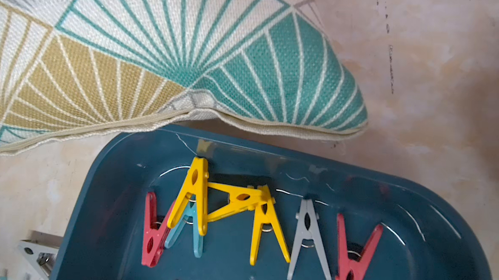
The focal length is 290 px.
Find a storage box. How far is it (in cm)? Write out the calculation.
Pixel: (440, 249)
Opposite edges: (56, 260), (491, 277)
Size in pixels = √((491 − 56)² + (277 − 260)²) = 435 px
Actual size ≈ 25.2 cm
Depth = focal length × actual size ÷ size in pixels = 290 × 25.2 ÷ 435 = 16.8 cm
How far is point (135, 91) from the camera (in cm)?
16.7
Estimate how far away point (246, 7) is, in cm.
13.9
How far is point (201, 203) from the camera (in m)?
0.23
